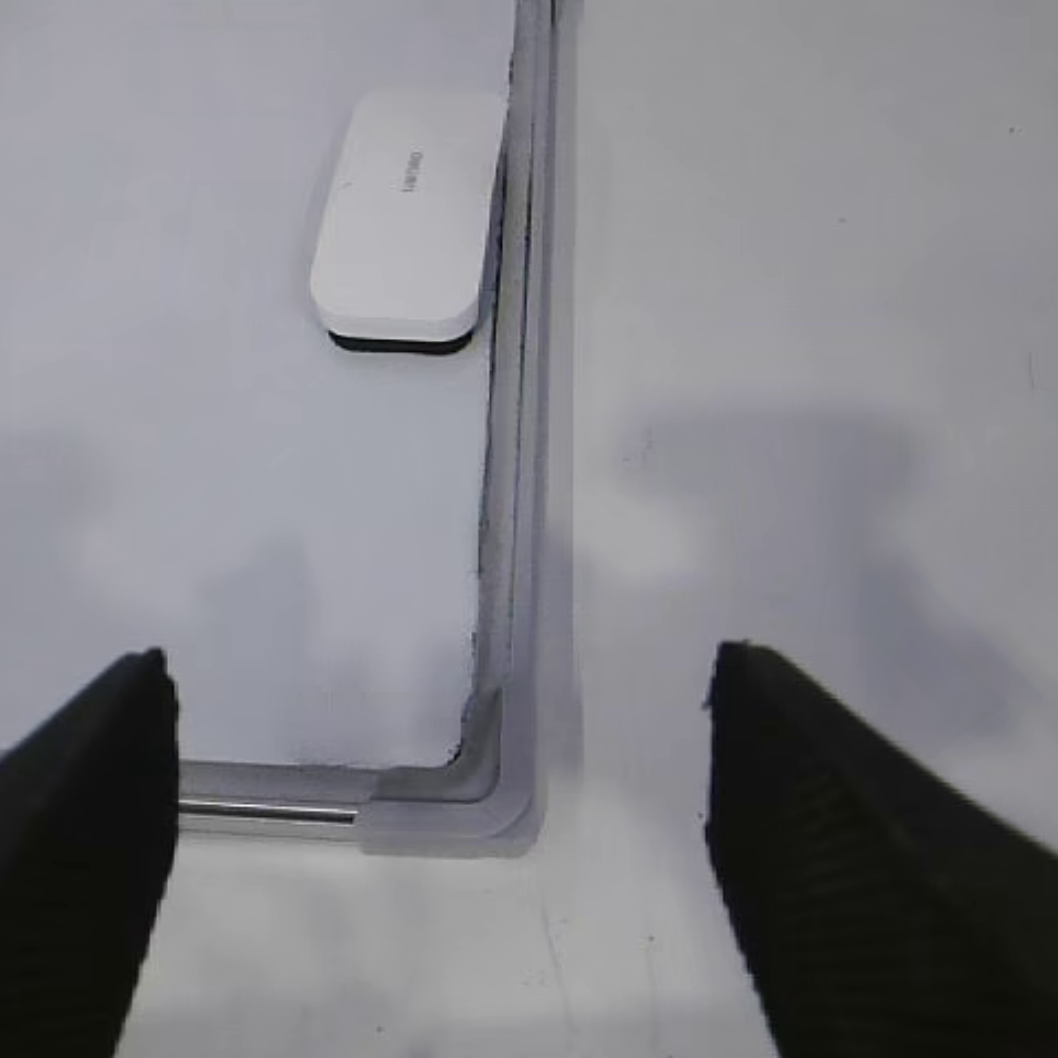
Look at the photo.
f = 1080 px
How broad is the white eraser at pixel x=406, y=225? (in cm) Leave out the unit. 6.1
